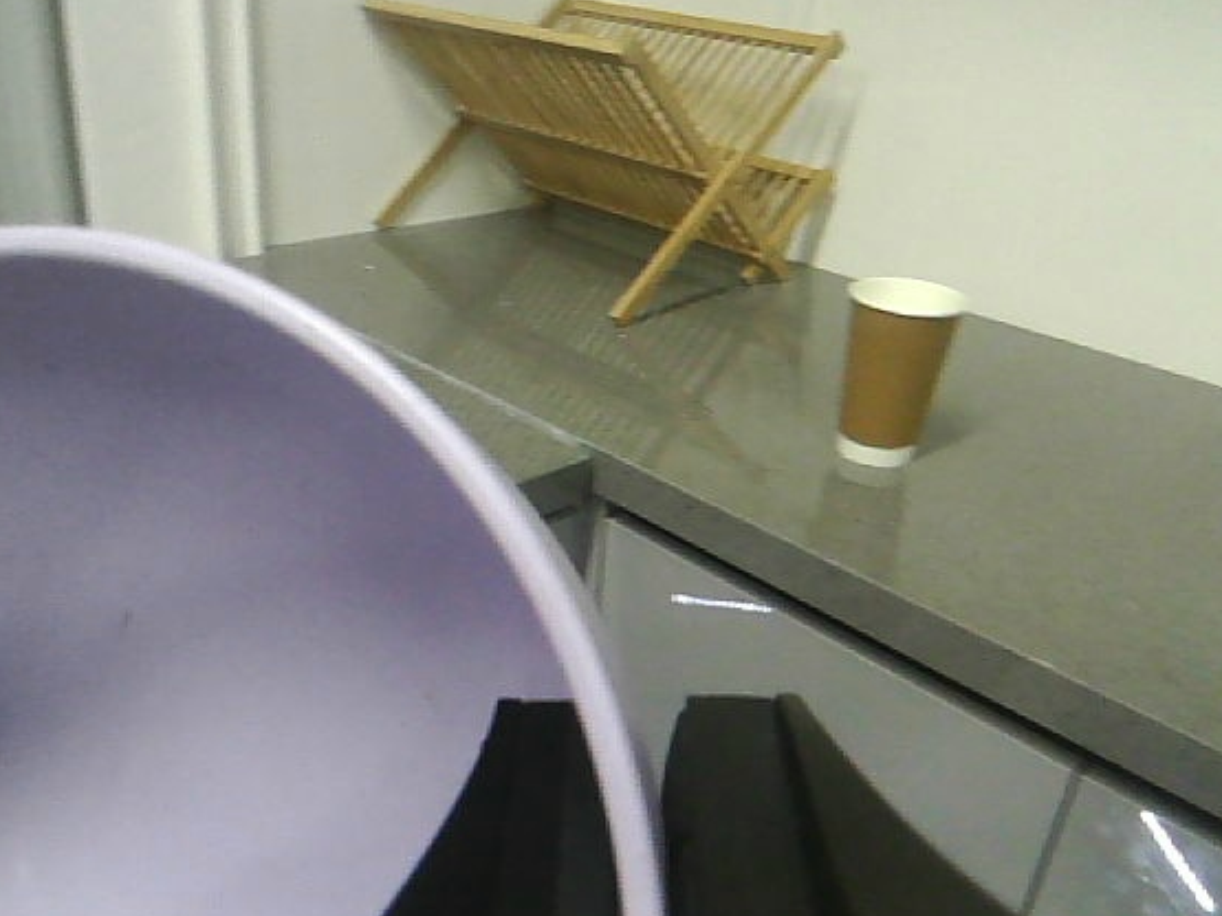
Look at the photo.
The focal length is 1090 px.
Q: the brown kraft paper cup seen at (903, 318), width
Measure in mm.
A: Roughly 68 mm
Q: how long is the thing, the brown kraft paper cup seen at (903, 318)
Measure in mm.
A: Roughly 146 mm
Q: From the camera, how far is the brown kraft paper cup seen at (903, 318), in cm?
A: Roughly 78.6 cm
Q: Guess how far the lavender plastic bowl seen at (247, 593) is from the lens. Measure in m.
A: Roughly 0.154 m
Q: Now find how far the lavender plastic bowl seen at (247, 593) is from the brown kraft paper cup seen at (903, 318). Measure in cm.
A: Roughly 69.0 cm
